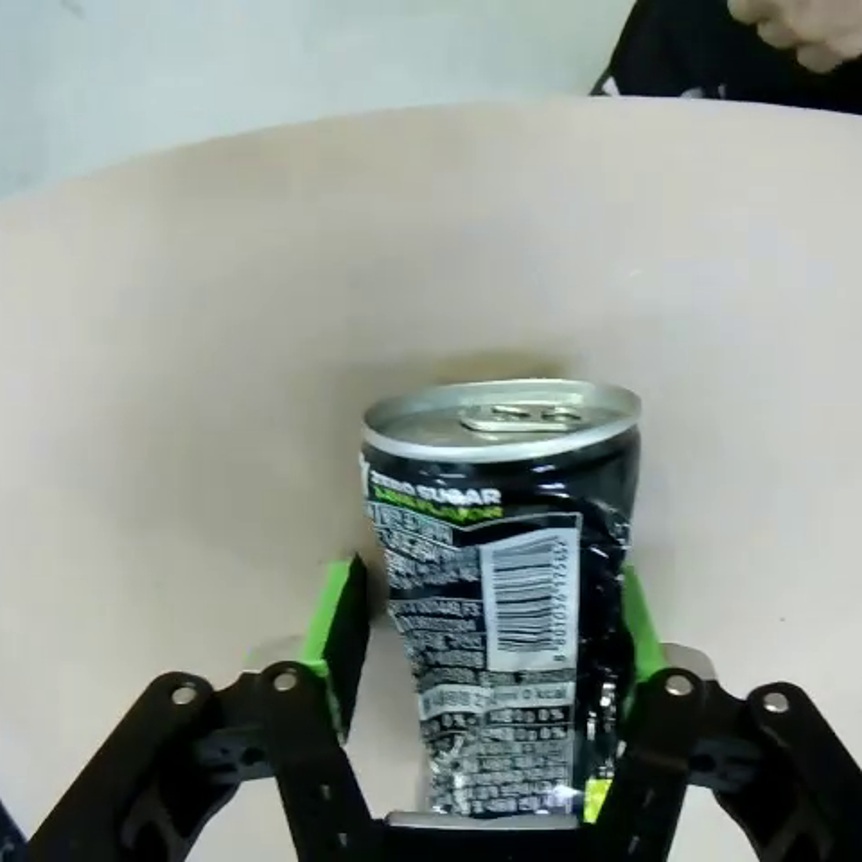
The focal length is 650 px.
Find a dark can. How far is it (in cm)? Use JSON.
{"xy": [498, 483], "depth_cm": 10.5}
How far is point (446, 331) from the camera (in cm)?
14.1
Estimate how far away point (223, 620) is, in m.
0.162
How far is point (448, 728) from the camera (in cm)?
12.2
